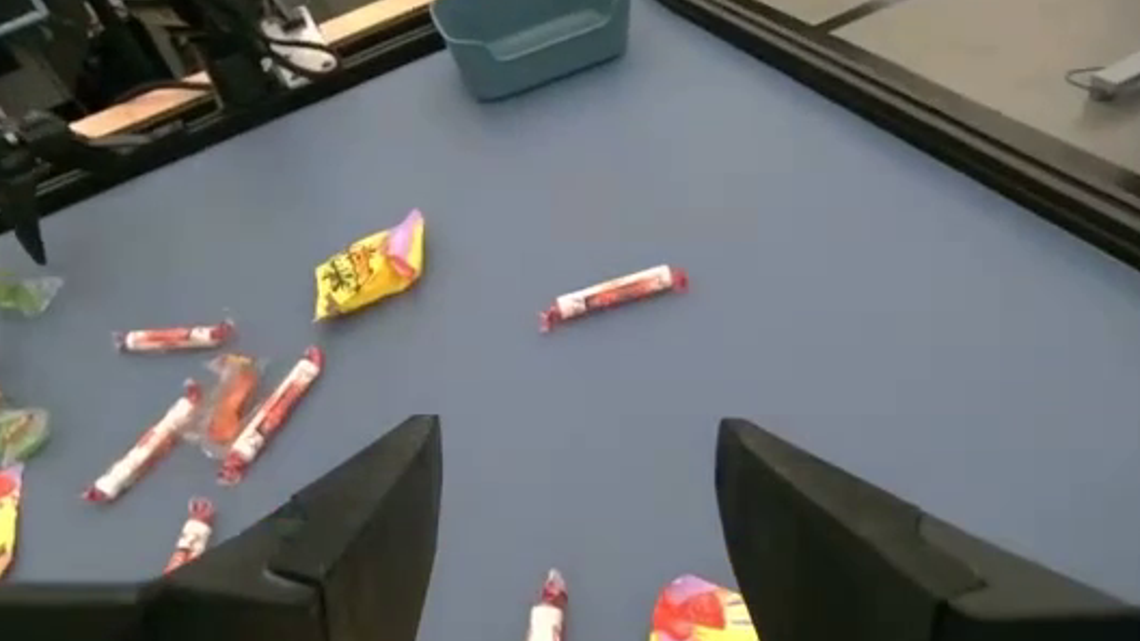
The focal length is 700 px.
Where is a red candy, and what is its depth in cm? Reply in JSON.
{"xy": [657, 279], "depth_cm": 37.6}
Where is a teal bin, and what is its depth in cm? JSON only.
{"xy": [532, 20], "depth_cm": 60.9}
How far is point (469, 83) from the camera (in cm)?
55.2
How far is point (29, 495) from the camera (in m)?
0.378
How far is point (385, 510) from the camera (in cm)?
7.4
